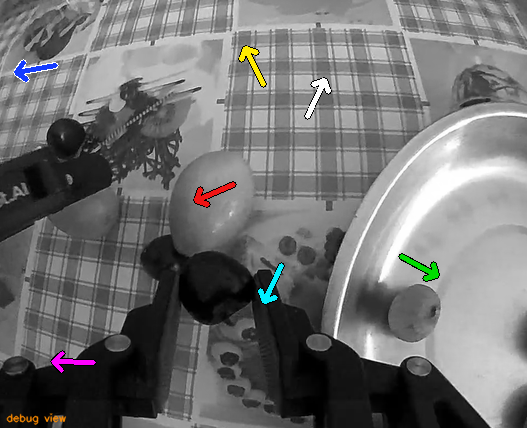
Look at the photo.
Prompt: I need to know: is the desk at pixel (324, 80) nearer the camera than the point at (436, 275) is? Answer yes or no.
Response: No.

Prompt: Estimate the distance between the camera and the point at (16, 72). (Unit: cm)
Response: 24.1 cm.

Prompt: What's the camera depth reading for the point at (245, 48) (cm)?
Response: 21.1 cm.

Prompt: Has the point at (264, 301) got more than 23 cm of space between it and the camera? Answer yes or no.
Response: No.

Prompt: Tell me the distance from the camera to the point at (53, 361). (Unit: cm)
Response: 16.8 cm.

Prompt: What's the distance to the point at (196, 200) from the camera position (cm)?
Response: 14.9 cm.

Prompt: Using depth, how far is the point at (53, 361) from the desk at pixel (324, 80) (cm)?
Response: 24.7 cm.

